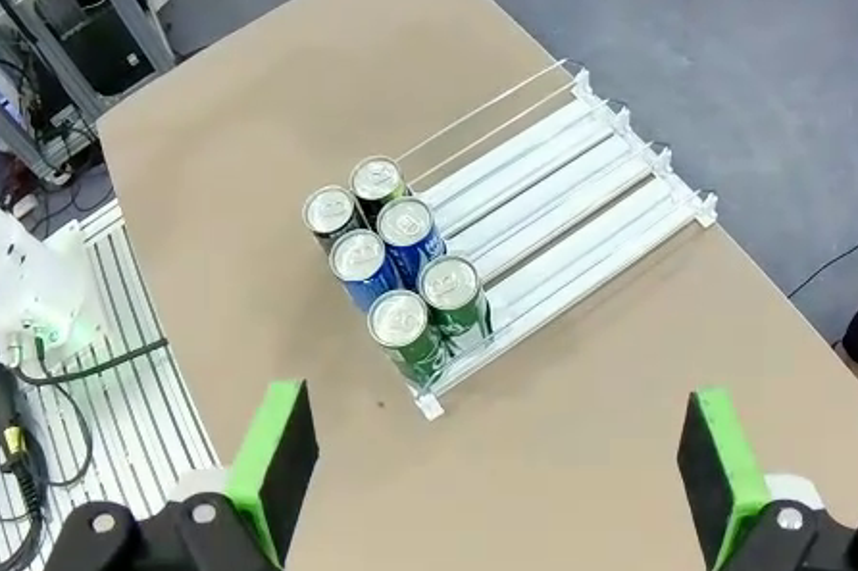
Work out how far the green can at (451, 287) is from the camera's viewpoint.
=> 59 centimeters.
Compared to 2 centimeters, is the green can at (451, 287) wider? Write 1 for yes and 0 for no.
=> 1
